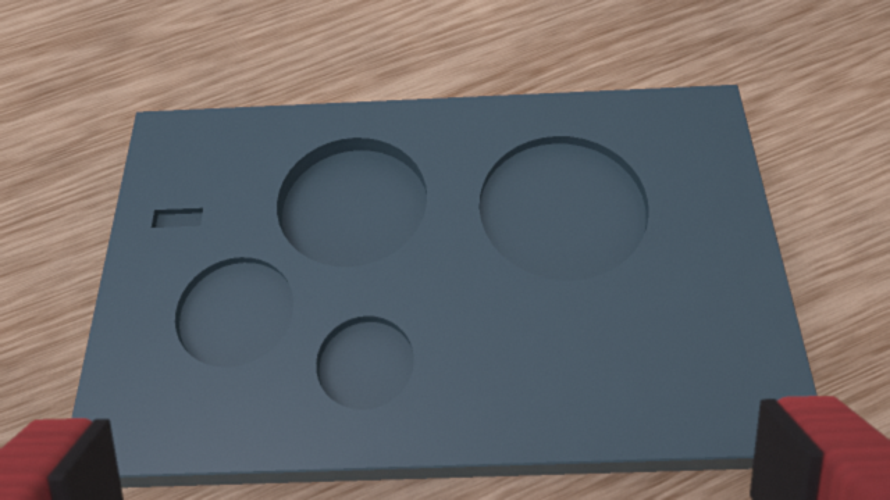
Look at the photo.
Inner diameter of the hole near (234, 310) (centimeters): 3.5 cm
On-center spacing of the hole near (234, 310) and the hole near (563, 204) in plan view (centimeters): 10.4 cm
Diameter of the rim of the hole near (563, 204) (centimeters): 5.2 cm
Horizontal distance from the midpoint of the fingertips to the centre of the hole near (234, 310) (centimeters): 8.9 cm
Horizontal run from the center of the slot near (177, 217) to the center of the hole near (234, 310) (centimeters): 3.9 cm
